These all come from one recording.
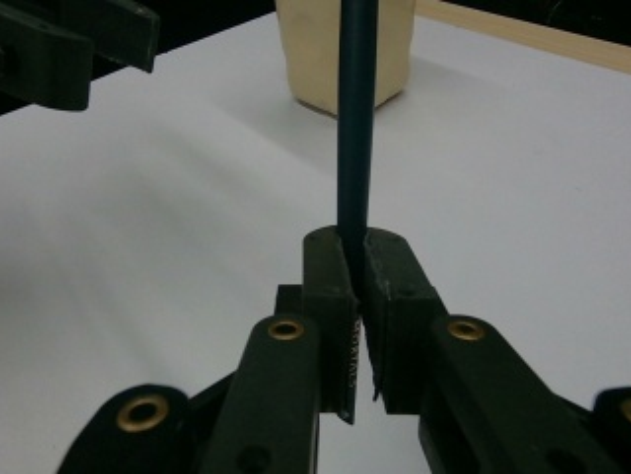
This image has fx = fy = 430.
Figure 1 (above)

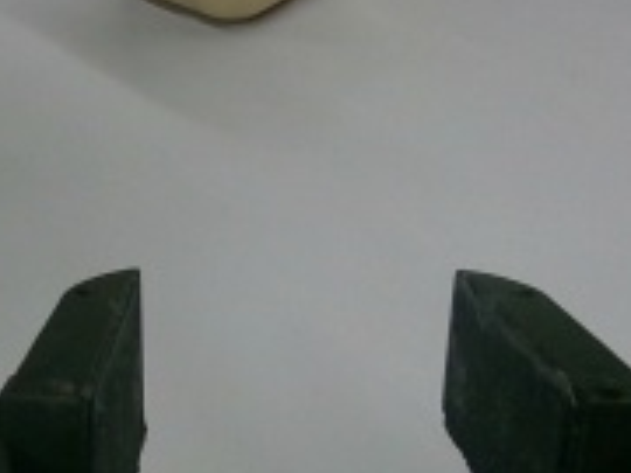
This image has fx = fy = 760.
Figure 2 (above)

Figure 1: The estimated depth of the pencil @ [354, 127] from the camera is 7.5 centimeters.
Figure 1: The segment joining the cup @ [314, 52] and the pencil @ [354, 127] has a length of 26.0 centimeters.
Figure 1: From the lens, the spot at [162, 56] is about 46.4 centimeters away.
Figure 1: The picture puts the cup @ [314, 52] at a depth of 30.9 centimeters.
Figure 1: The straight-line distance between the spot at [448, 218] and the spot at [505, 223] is 3.2 centimeters.
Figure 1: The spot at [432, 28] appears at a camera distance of 45.1 centimeters.
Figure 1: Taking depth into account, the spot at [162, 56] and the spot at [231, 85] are 12.2 centimeters apart.
